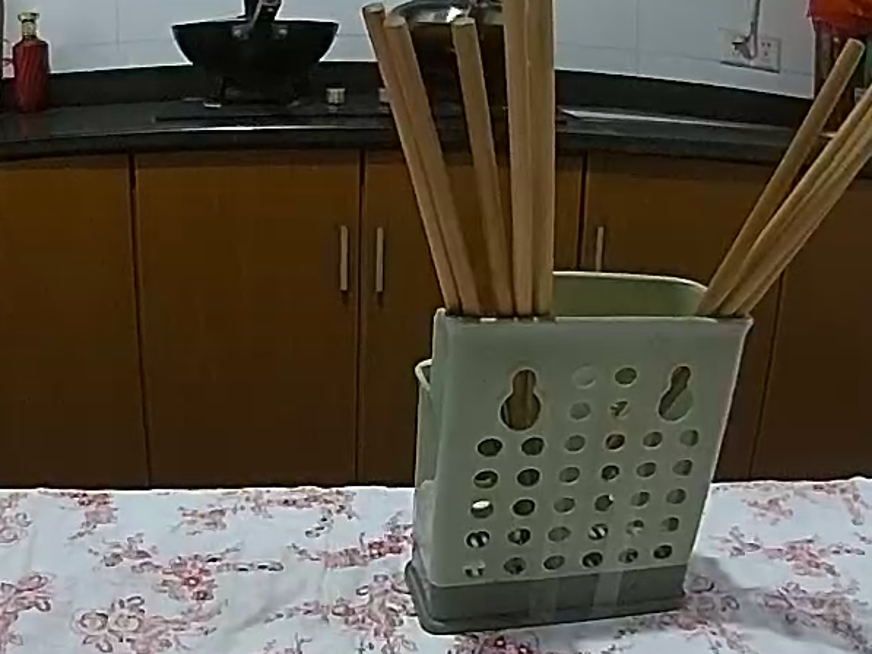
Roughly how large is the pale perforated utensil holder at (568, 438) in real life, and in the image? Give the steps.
Physical size ≈ 15.3 cm
Edge pixels: (570, 620), (587, 273)
Size in the image = √((587 - 570)² + (620 - 273)²) = 347 px
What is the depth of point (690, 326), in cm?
33.0
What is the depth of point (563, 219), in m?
1.449
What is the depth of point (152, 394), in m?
1.553
